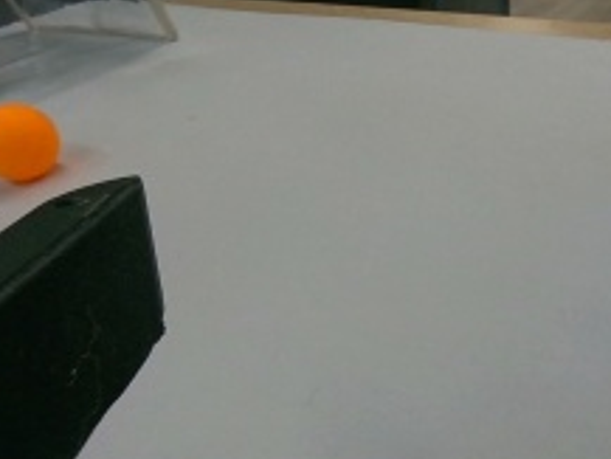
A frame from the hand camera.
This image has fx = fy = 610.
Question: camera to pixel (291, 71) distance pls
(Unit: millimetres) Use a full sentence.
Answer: The estimated depth of pixel (291, 71) from the camera is 436 mm.

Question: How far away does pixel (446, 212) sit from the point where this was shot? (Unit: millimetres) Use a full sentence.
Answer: The depth of pixel (446, 212) is 246 mm.

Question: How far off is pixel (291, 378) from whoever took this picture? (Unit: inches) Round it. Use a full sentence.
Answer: Looking through the camera, pixel (291, 378) is about 7 in away.

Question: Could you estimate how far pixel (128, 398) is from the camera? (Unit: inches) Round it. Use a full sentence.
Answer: Looking through the camera, pixel (128, 398) is about 8 in away.

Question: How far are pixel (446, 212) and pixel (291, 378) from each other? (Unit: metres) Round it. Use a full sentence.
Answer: The Euclidean distance from pixel (446, 212) to pixel (291, 378) measures 0.10 m.

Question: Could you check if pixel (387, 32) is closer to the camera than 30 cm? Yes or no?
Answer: No

